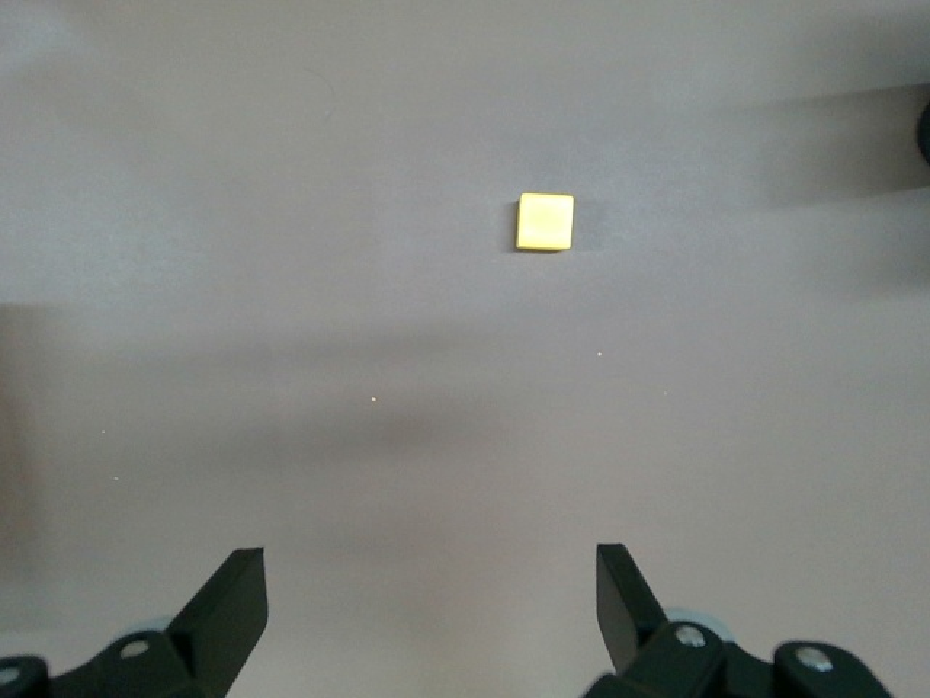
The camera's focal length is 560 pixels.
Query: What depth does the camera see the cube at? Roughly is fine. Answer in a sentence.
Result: I'd say 53 centimeters.
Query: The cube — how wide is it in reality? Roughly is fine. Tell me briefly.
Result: 5 centimeters wide.
